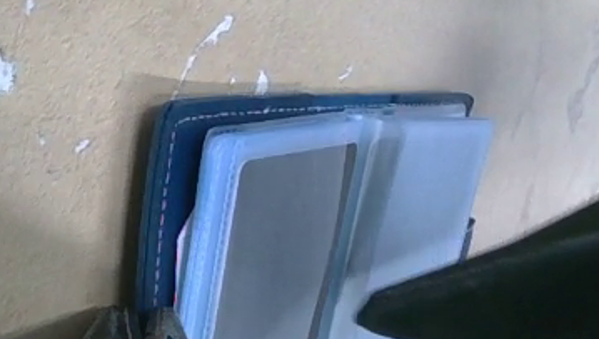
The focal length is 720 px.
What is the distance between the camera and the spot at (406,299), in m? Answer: 0.19m
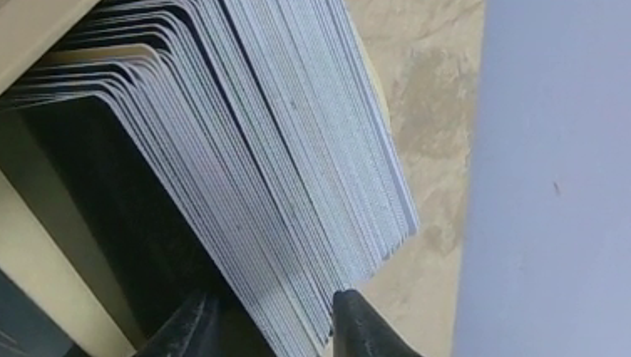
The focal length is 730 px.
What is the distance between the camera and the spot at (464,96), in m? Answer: 0.31m
